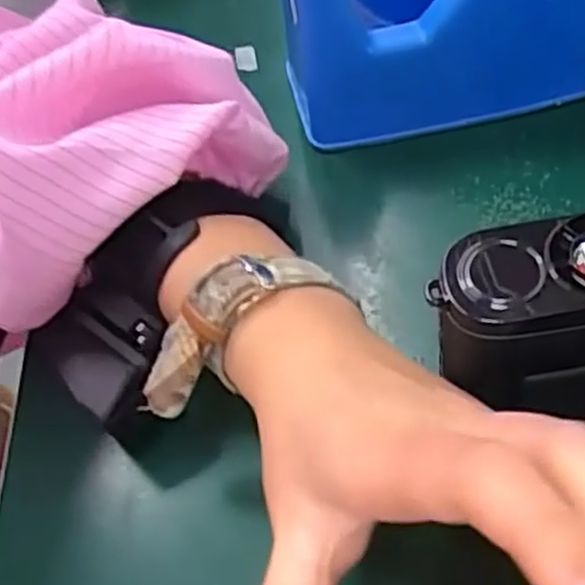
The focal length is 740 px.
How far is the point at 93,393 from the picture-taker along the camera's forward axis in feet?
0.913

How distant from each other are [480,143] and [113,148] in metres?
0.184

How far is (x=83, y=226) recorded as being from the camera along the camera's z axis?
26.0 centimetres

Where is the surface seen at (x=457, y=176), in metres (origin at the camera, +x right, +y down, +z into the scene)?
(0.081, -0.054, 0.360)

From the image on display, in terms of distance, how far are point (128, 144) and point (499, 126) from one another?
0.623ft

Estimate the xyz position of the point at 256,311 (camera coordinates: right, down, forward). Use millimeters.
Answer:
(-10, 7, 244)

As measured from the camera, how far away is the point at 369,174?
1.217 ft

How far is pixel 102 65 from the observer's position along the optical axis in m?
0.266

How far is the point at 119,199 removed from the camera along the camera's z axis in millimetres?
261

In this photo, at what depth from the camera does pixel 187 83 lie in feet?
0.956

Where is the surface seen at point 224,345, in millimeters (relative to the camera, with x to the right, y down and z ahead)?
(-20, 19, 246)

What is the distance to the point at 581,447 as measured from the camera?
0.145 metres

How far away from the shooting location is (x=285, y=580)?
18.9 centimetres

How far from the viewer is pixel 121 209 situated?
0.262 metres
